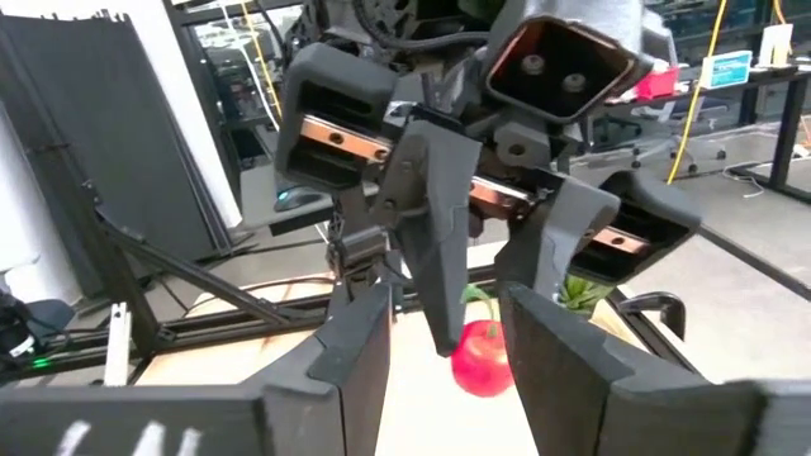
**Question:** Please estimate the fingertips' distance from the red cherry. Measure in centimeters.
**Answer:** 3.2

